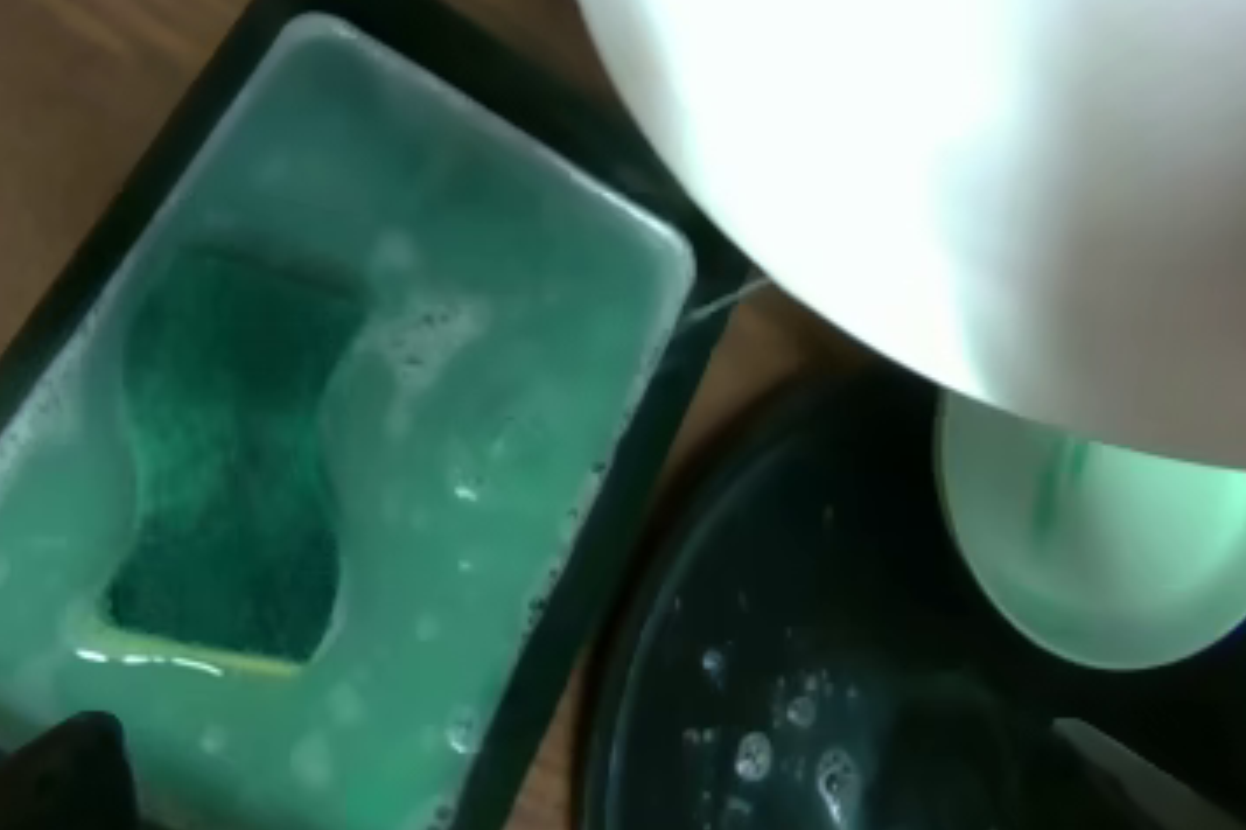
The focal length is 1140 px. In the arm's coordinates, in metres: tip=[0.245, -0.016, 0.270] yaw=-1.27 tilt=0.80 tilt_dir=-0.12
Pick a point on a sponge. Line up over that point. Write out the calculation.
Sponge: at (239, 327)
Spot straight below the gripper: (219, 698)
Error right in the picture ≈ -0.005 m
Error up in the picture ≈ 0.112 m
Picture right, in the arm's axes = (cos(yaw), sin(yaw)) = (cos(-1.27), sin(-1.27)) = (0.296, -0.955)
Picture up, in the arm's axes = (-sin(yaw), cos(yaw)) = (0.955, 0.296)
Move = error right · picture right + error up · picture up = -0.005 · (0.296, -0.955) + 0.112 · (0.955, 0.296) = (0.105, 0.038) m
Target = tip + move = (0.245, -0.016) + (0.105, 0.038) = (0.350, 0.022) m
Length of the move = √(0.105² + 0.038²) = 0.112 m
Lined up to begin with (within 0.02 m)? 0.112 ≥ 0.02, so no
